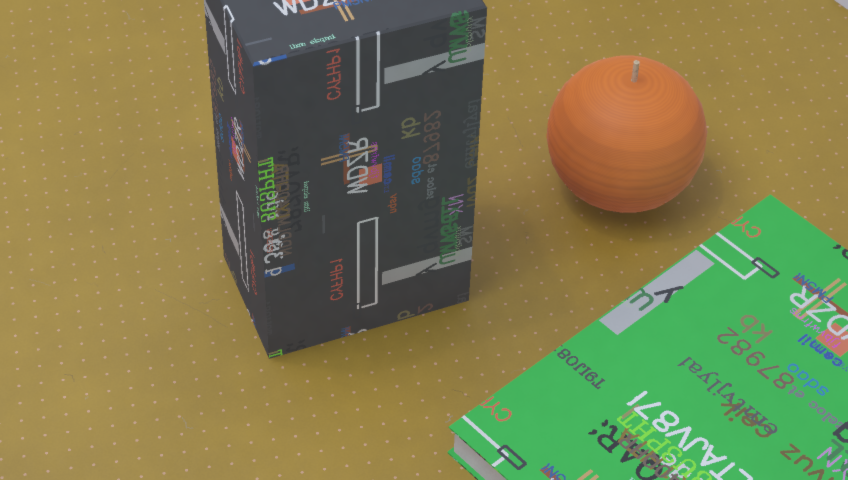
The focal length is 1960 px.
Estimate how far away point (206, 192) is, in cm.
84.9
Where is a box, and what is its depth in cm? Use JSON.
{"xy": [345, 159], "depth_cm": 72.0}
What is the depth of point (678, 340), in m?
0.777
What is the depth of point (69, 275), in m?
0.815
